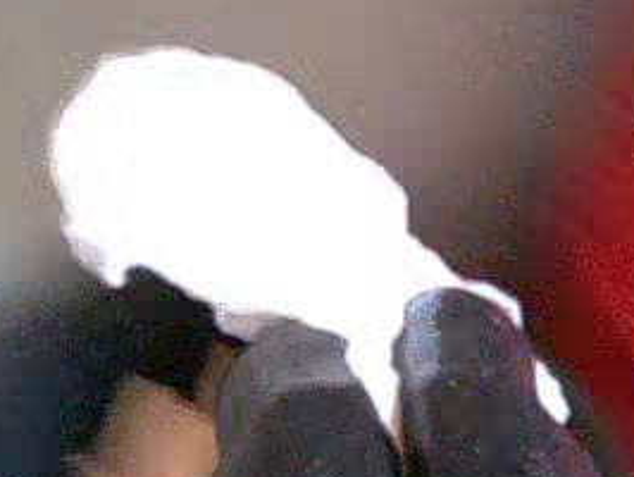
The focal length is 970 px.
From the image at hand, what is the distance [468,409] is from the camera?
2.70 inches

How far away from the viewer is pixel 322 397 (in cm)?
7.2

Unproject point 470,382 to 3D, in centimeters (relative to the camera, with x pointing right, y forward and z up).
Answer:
(1.2, 7.3, -1.1)

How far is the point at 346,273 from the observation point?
9.4cm

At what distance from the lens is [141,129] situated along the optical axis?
10.5 centimetres

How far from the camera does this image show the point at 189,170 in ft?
0.330

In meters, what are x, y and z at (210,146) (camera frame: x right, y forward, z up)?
(-0.011, 0.103, 0.009)

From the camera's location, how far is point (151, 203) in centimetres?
9.9

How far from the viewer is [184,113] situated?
10.6 centimetres

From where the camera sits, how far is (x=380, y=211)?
0.104m

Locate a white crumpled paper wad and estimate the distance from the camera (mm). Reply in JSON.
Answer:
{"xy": [227, 203], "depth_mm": 99}
